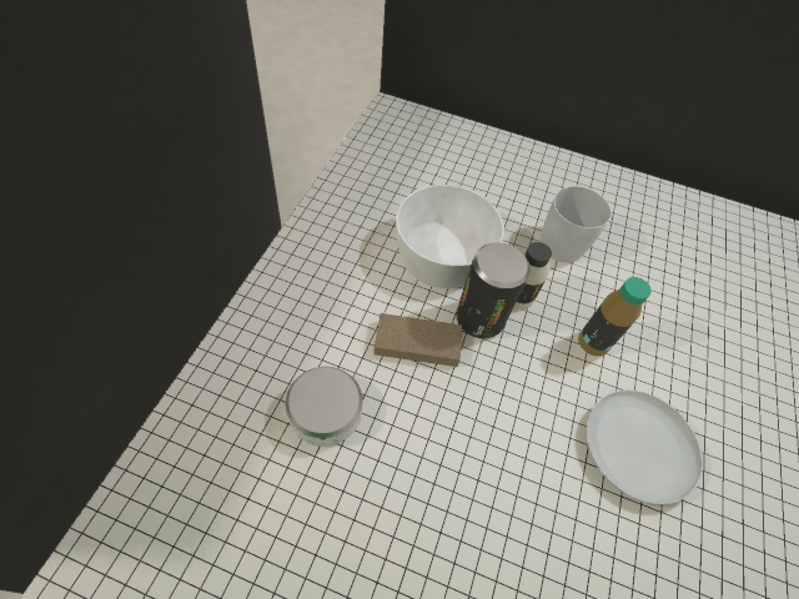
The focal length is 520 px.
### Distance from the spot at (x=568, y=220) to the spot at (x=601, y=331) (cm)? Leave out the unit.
21.7

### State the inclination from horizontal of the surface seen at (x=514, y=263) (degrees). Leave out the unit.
0

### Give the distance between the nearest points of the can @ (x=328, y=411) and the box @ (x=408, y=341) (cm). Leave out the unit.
5.1

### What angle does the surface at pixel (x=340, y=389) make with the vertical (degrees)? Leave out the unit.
90

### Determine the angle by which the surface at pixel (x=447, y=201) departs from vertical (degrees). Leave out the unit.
9

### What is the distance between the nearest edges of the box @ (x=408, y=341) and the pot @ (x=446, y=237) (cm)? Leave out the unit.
6.1

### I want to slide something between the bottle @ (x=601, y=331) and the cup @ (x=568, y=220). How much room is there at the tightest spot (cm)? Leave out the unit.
10.5

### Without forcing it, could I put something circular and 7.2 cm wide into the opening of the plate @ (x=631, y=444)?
yes

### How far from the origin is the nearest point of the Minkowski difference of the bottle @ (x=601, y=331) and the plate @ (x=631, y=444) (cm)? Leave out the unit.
5.6

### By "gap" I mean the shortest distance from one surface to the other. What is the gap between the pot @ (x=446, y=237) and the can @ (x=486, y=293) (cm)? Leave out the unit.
1.1

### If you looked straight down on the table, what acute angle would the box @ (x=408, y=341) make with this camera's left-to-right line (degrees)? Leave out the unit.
7

